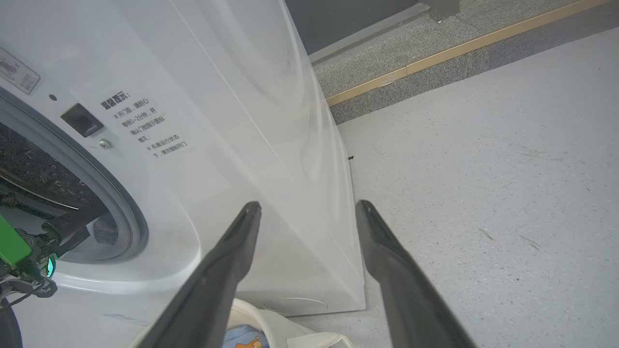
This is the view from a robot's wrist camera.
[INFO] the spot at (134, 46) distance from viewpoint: 13 centimetres
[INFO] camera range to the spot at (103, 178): 23 centimetres
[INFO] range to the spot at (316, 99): 53 centimetres
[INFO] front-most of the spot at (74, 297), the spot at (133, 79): the spot at (133, 79)
